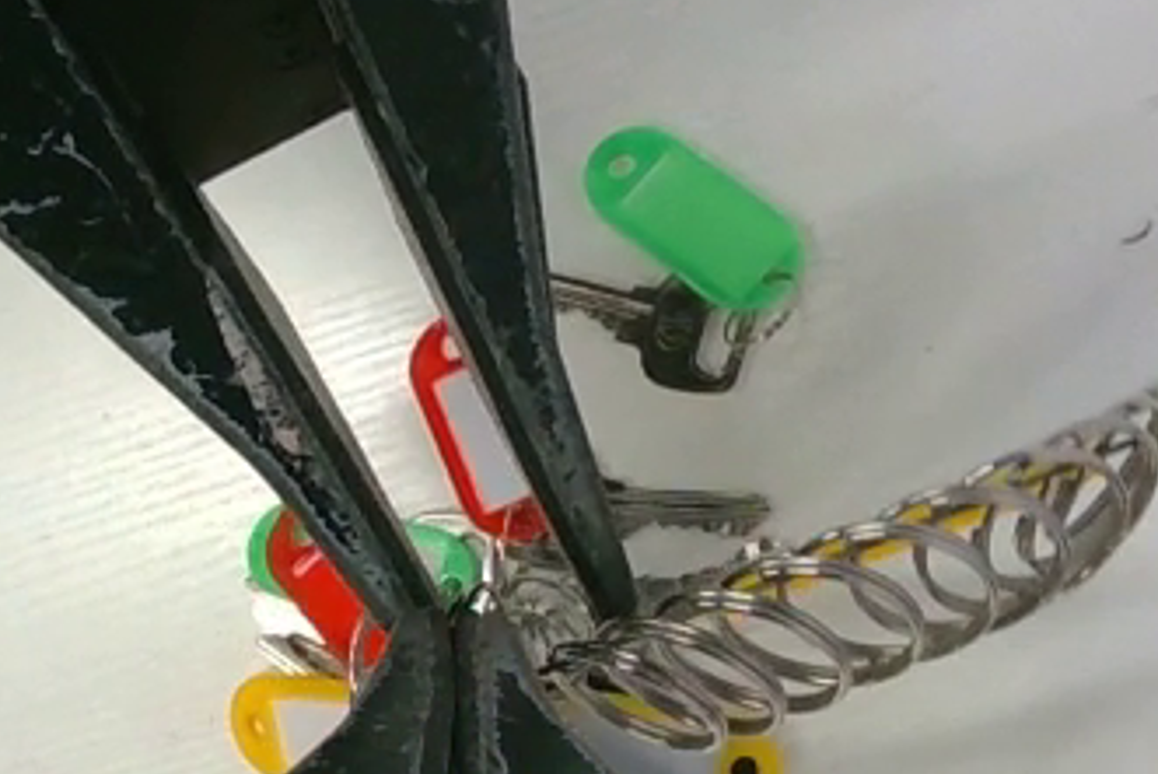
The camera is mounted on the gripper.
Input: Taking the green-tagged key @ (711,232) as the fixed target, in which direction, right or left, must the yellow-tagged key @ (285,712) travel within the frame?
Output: right
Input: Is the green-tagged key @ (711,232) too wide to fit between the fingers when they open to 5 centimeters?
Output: no
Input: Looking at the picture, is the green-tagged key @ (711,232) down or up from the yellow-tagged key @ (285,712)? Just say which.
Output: up
